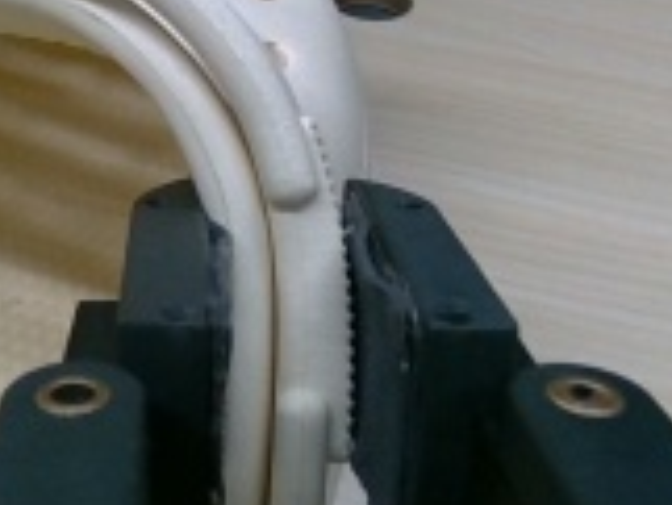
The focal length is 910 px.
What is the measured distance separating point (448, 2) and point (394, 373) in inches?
19.12

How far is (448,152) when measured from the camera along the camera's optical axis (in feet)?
1.427

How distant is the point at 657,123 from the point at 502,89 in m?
0.074

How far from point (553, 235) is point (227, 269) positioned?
326 mm

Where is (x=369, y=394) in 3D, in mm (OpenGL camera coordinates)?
(3, -14, -90)

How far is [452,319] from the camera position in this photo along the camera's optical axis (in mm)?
78

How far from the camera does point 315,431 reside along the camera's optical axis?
90 mm

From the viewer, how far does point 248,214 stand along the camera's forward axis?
0.093m

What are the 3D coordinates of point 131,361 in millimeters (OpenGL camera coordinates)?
(-17, -9, -75)

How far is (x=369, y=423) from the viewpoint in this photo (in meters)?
0.090

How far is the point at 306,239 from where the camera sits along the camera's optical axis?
0.306 feet

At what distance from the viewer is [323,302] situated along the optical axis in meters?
0.093

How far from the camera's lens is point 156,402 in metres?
0.076

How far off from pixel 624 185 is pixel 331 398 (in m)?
0.363

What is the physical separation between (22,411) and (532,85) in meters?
0.445

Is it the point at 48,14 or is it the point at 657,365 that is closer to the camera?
the point at 48,14

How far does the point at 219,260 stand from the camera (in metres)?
0.089

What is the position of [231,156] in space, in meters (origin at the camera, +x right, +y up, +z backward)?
(-0.011, 0.010, -0.094)

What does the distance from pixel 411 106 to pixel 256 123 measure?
374 mm
